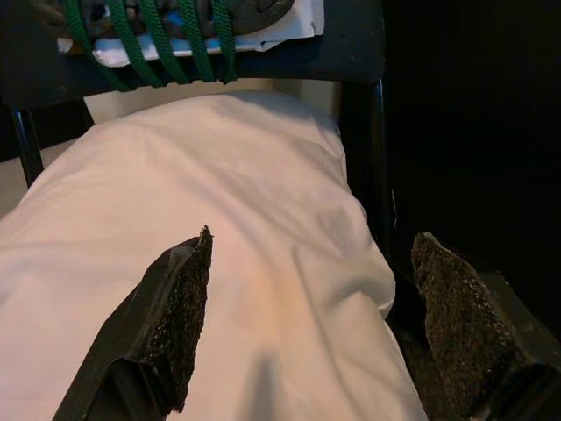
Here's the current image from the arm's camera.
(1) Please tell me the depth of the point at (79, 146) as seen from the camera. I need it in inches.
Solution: about 13.7 inches
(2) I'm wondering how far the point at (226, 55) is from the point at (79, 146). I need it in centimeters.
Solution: about 17.2 centimeters
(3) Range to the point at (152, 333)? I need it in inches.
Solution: about 2.7 inches
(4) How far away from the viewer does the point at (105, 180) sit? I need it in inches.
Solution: about 11.1 inches
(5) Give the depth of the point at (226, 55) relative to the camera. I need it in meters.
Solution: about 0.362 meters
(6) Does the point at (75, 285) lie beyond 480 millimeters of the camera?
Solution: no
